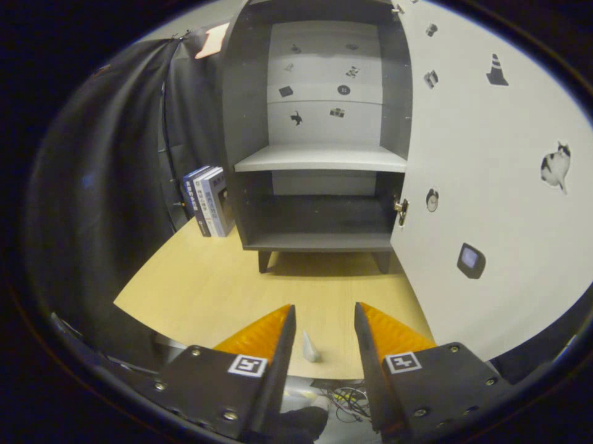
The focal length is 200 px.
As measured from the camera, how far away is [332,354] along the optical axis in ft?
0.946

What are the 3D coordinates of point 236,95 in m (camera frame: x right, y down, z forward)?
(-0.131, -0.286, 0.313)

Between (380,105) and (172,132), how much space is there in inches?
33.02

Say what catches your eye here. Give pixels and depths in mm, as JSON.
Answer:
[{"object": "light wooden table", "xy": [222, 290], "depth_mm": 460}, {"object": "pale shelf", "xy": [321, 158], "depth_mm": 361}, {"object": "grey cabinet", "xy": [321, 129], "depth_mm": 545}]

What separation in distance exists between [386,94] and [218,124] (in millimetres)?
452

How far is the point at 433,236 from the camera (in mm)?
237

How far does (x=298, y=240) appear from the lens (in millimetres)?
442

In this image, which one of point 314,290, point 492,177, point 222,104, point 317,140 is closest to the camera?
point 492,177

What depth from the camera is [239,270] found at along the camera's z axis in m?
0.523

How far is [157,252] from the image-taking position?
0.612 metres

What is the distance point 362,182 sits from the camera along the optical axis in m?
0.636

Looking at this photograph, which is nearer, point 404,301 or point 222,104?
point 222,104

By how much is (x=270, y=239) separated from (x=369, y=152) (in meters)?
0.325

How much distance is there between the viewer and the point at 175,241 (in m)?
0.673

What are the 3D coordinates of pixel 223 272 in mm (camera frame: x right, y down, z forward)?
(-206, 155, 519)

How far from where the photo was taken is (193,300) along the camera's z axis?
429 millimetres

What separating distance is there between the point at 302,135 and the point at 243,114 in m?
0.235

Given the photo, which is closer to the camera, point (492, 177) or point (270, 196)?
point (492, 177)
